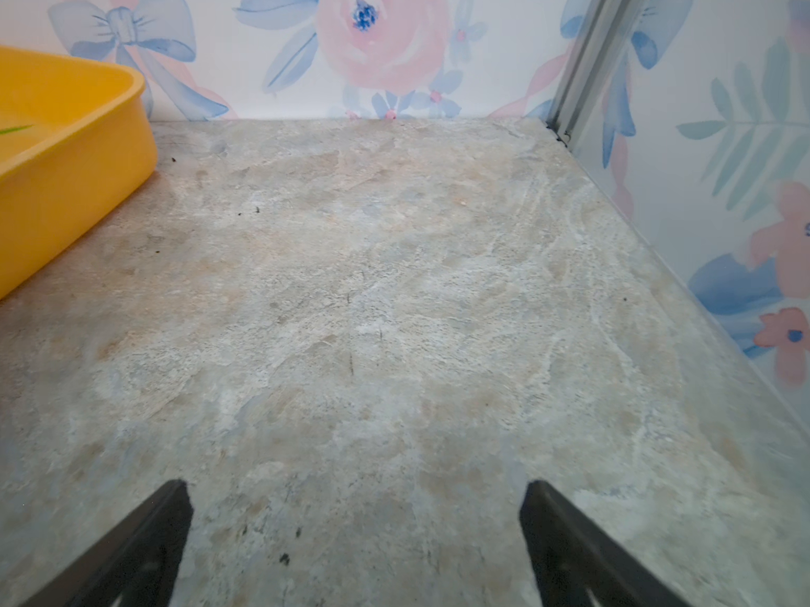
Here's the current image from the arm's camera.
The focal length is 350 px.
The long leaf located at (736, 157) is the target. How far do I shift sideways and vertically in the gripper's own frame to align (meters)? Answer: Right: 0.275 m and up: 0.060 m
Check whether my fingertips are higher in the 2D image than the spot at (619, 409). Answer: No
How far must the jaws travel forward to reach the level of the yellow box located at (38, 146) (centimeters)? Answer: 18.1 cm
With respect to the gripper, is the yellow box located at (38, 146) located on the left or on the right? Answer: Left
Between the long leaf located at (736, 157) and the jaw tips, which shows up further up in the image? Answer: The long leaf located at (736, 157)
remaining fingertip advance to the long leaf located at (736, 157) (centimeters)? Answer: 21.5 cm
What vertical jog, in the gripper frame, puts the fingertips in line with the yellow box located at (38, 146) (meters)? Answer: Up: 0.069 m
